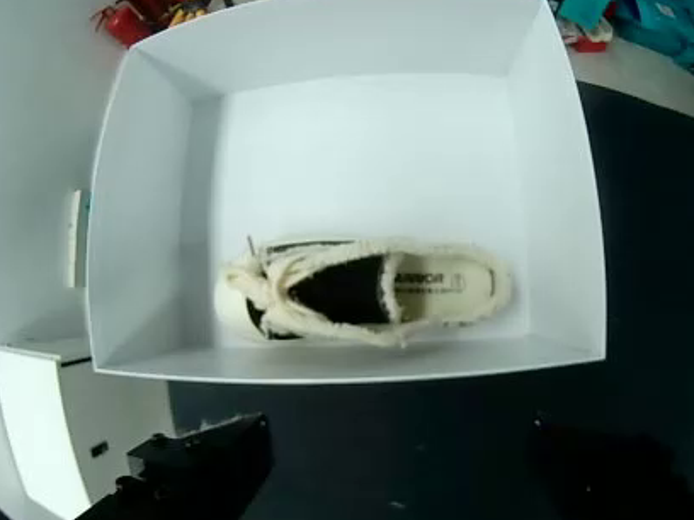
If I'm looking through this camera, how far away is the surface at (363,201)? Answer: Approx. 35.0 cm
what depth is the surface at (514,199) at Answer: Approx. 32.9 cm
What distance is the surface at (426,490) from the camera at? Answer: Approx. 31.5 cm
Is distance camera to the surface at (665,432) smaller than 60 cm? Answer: Yes
